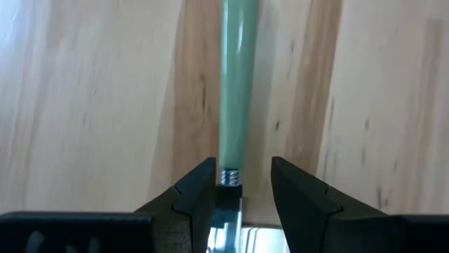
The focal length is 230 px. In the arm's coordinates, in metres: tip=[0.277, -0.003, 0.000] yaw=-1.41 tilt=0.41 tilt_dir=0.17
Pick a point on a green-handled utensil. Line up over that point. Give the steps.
Green-handled utensil: pixel (234, 92)
Where the gripper would land: (247, 168)
Offset right in the picture ≈ -0.006 m
Offset up in the picture ≈ 0.035 m
Picture right, in the arm's axes = (cos(yaw), sin(yaw)) = (cos(-1.41), sin(-1.41)) = (0.160, -0.987)
Picture up, in the arm's axes = (-sin(yaw), cos(yaw)) = (0.987, 0.160)
Move = offset right × picture right + offset up × picture up = -0.006 × (0.160, -0.987) + 0.035 × (0.987, 0.160) = (0.034, 0.012) m
Target = tip + move = (0.277, -0.003) + (0.034, 0.012) = (0.311, 0.009) m
Distance to move = √(0.034² + 0.012²) = 0.036 m
Lined up already (within 0.02 m)? 0.036 ≥ 0.02, so no
